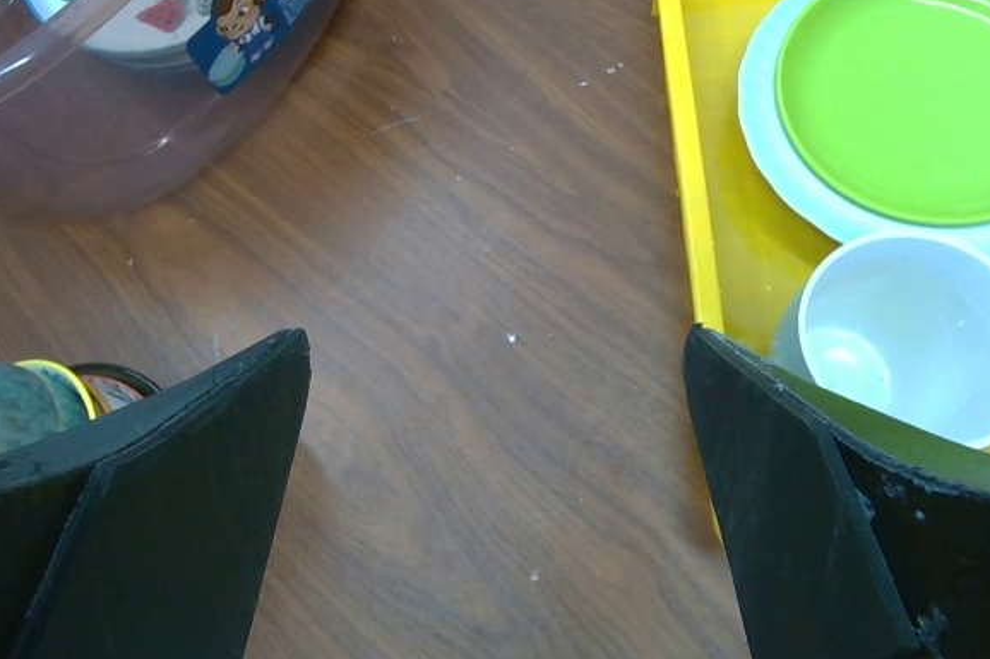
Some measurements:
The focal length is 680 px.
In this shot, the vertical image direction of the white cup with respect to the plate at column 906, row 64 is down.
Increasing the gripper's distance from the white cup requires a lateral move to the left.
